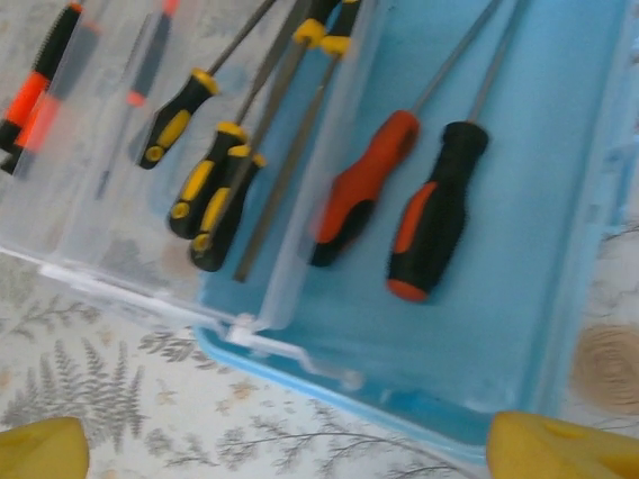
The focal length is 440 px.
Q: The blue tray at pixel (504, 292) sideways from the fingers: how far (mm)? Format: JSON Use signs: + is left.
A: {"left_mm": -111}
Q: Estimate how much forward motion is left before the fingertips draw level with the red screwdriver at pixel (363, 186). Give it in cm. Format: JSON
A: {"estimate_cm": 16.9}
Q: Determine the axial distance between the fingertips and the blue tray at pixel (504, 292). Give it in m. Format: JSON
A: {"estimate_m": 0.123}
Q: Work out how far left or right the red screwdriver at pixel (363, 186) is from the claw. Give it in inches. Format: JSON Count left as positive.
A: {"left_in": -1.8}
